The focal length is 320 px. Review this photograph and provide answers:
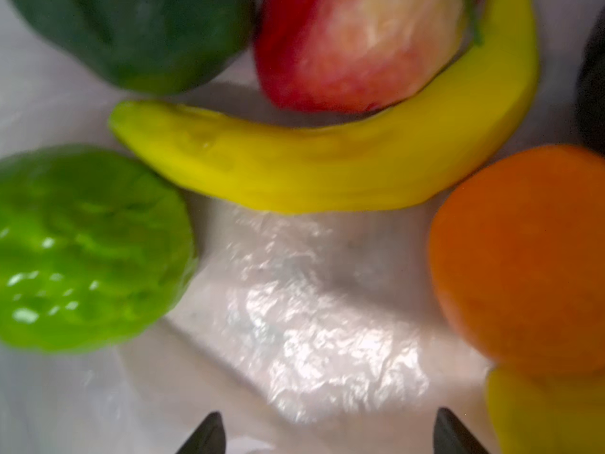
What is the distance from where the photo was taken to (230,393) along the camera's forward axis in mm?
164

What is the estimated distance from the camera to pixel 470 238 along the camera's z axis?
3.60 inches

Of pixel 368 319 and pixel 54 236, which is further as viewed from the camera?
pixel 368 319

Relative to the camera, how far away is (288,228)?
5.74 inches

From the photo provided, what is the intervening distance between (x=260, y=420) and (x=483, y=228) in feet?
0.449

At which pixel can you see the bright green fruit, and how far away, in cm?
(62,249), 9.8 cm

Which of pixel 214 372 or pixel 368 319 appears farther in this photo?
pixel 214 372

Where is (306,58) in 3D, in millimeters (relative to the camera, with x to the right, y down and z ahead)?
(2, -47, 98)

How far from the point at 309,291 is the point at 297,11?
0.100 metres

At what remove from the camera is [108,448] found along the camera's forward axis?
0.191 m

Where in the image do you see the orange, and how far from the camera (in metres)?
(559, 261), 0.078 metres

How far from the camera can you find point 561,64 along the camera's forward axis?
0.363ft

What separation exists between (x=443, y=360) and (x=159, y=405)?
0.493 ft

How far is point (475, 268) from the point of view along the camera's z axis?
0.089 metres

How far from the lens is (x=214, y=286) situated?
0.523 ft

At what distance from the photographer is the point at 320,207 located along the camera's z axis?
111mm

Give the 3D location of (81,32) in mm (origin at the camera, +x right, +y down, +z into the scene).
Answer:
(-60, -49, 93)

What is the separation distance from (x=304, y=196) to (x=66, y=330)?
0.085m

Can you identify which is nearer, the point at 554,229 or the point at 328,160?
the point at 554,229
